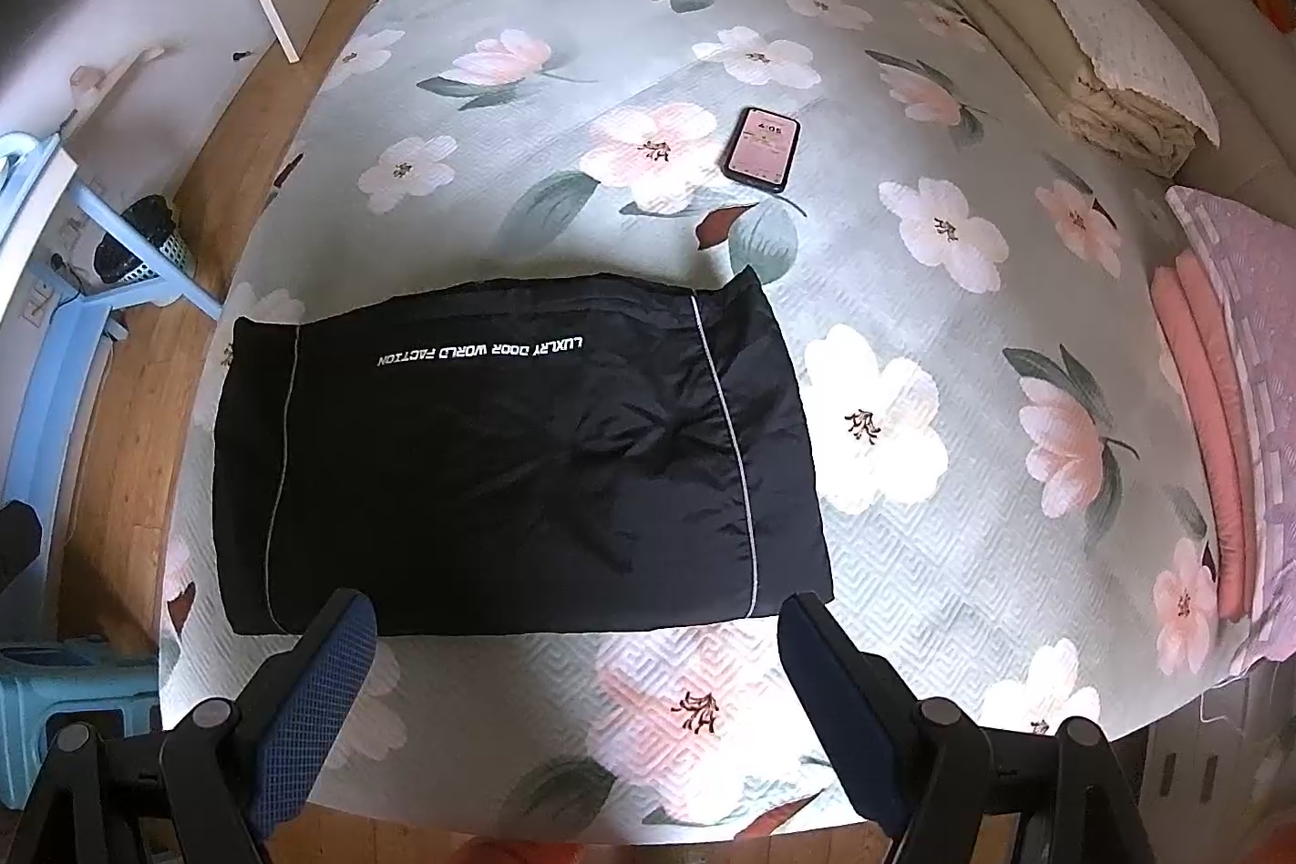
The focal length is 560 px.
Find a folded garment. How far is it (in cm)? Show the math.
Location: (511, 457)
Endpoints: (509, 279), (525, 633)
Size in the image = √((525 - 509)² + (633 - 279)²) = 354 px
Physical size ≈ 29.8 cm
Distance = focal length × physical size / size in the image = 560 × 29.8 / 354 = 47.1 cm
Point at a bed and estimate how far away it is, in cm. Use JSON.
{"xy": [903, 567], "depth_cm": 46.8}
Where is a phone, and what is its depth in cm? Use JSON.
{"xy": [762, 148], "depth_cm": 62.3}
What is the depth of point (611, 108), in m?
0.67
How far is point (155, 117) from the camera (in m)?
1.29
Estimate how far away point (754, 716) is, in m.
0.43
